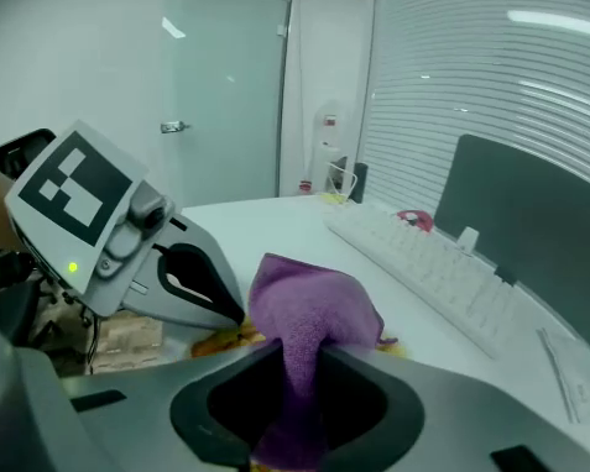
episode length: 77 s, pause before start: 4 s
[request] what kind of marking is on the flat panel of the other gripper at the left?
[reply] a black and white square-block marker
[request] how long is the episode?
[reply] 77 s
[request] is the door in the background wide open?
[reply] no, the door looks shut.
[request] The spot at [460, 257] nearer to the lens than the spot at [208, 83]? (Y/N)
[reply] Y
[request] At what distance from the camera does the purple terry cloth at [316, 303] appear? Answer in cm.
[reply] 11.1 cm
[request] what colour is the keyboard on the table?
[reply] the keyboard is white.
